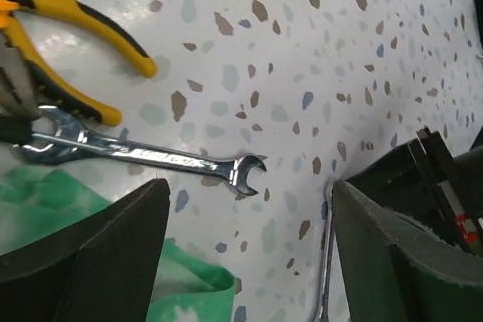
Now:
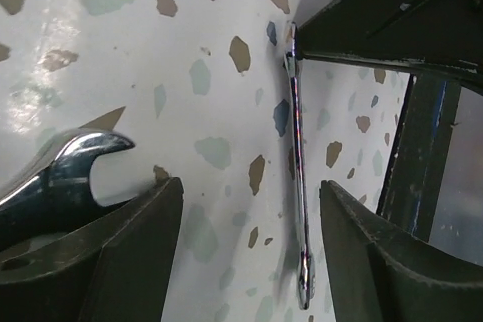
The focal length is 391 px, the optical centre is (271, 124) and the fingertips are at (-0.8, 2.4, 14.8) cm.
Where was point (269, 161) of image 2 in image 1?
[312, 227]
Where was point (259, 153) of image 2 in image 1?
[309, 218]
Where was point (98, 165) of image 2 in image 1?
[253, 170]
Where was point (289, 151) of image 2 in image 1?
[323, 231]
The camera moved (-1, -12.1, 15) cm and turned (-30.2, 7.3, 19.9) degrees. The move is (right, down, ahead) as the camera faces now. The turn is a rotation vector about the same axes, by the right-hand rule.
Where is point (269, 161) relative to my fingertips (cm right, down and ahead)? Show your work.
Same point in image 1: (312, 227)
Lens distortion: small
Corrected for the turn = (312, 227) rotated by (30.2, -7.3, -19.9) degrees = (258, 8)
Parallax in y = 8 − 161 = -153 px
Pixels from centre = 8 − 124 = -116 px
Depth = (focal length × move down − pixels from centre × move ahead) / parallax = (391 × (-12.1) − (-116) × 15) / (-153) = (-4731.1 − (-1740)) / (-153) = -2991.1 / (-153) = 19.5 cm
Right of the camera = (x − centre x) × depth / focal length = (269 − 271) × 19.5 / 391 = -0.1 cm
Down from the camera = (y − centre y) × depth / focal length = (161 − 124) × 19.5 / 391 = 1.8 cm
Offset = (right, down, depth) − fingertips = (-0.1, 1.8, 19.5) − (-0.8, 2.4, 14.8) = (0.7, -0.6, 4.7) cm
Between the fingers? no
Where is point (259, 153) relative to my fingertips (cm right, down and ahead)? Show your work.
Same point in image 1: (309, 218)
Lens distortion: small
Corrected for the turn = (309, 218) rotated by (30.2, -7.3, -19.9) degrees = (253, 1)
Parallax in y = 1 − 153 = -152 px
Pixels from centre = 1 − 124 = -123 px
Depth = (focal length × move down − pixels from centre × move ahead) / parallax = (391 × (-12.1) − (-123) × 15) / (-152) = (-4731.1 − (-1845)) / (-152) = -2886.1 / (-152) = 19.0 cm
Right of the camera = (x − centre x) × depth / focal length = (259 − 271) × 19.0 / 391 = -0.6 cm
Down from the camera = (y − centre y) × depth / focal length = (153 − 124) × 19.0 / 391 = 1.4 cm
Offset = (right, down, depth) − fingertips = (-0.6, 1.4, 19.0) − (-0.8, 2.4, 14.8) = (0.2, -1.0, 4.2) cm
Between the fingers? no
